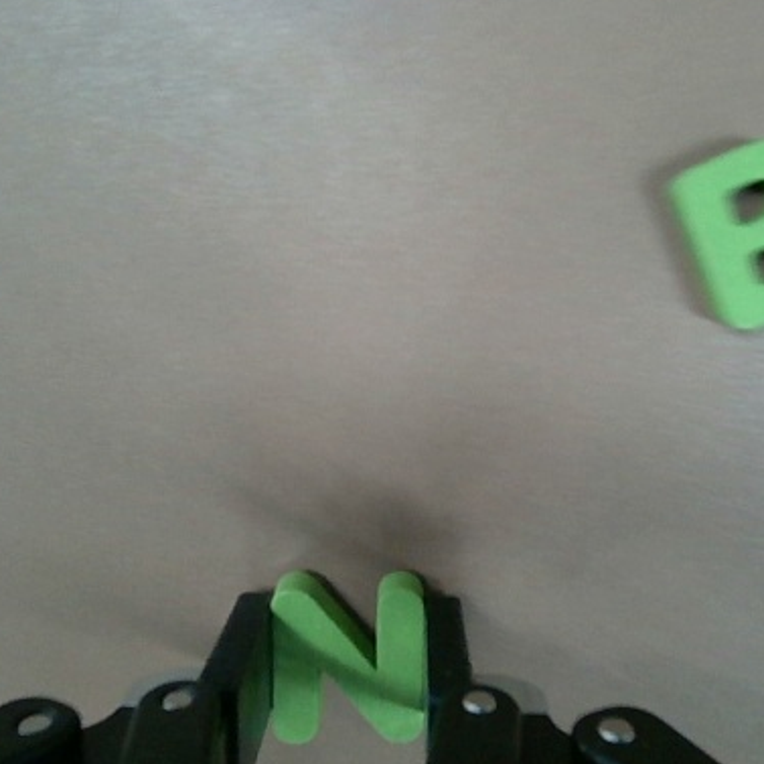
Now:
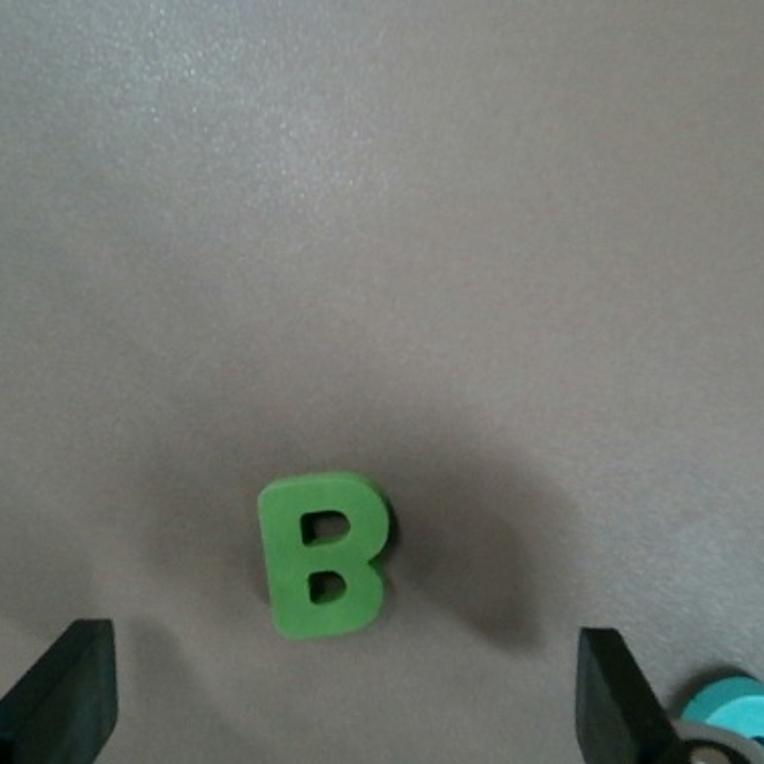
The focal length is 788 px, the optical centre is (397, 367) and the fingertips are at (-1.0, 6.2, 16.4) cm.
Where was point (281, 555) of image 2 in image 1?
[713, 242]
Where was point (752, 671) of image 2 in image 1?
out of view
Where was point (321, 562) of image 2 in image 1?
[759, 238]
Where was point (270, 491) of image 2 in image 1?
[687, 177]
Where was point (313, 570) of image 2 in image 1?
[752, 249]
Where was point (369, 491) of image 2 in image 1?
out of view
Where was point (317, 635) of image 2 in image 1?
out of view
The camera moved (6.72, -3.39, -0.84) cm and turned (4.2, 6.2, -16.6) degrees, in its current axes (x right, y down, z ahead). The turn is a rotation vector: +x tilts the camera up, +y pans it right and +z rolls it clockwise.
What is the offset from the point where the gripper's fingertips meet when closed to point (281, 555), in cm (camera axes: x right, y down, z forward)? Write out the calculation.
In image 1: (713, 242)
Lens distortion: small
With the camera's turn undone = (713, 242) rotated by (-4.2, -6.2, 16.6) degrees = (631, 383)
Shift in x = 631 − 281 = 350 px
Pixels from centre = 631 − 397 = 234 px
Depth = (focal length × move right − pixels from centre × move ahead) / shift = (788 × 6.72 − 234 × (-0.84)) / 350 = (5295.36 − (-196.56)) / 350 = 5491.92 / 350 = 15.7 cm
Right of the camera = (x − centre x) × depth / focal length = (281 − 397) × 15.7 / 788 = -2.3 cm
Down from the camera = (y − centre y) × depth / focal length = (555 − 367) × 15.7 / 788 = 3.7 cm
From the fingertips = (right, down, depth) − fingertips = (-2.3, 3.7, 15.7) − (-1.0, 6.2, 16.4) = (-1.3, -2.5, -0.7) cm
Between the fingers? no
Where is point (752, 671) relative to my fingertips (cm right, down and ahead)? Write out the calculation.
In image 1: out of view, so can't triangulate
Estimated depth ≈ 16.6 cm
Right of the camera ≈ 7.6 cm
Down from the camera ≈ 6.5 cm
From the fingertips = (right, down, depth) − fingertips = (7.6, 6.5, 16.6) − (-1.0, 6.2, 16.4) = (8.6, 0.3, 0.2) cm
Between the fingers? no
